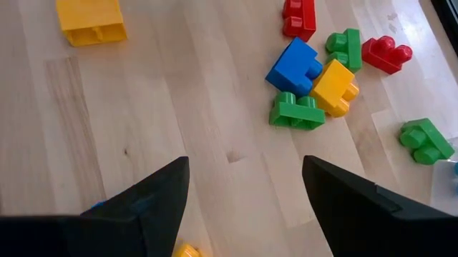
Horizontally speaking, is the orange-yellow block near (89, 17) between the green block near (422, 138) and the left edge of the image?
yes
From the camera's view, can you rule out the orange-yellow block near (89, 17) being to the left of the red block near (385, 56)?
no
If the red block near (385, 56) were removed, would the number of items to the left of the gripper, from the camera's view, go down?
no
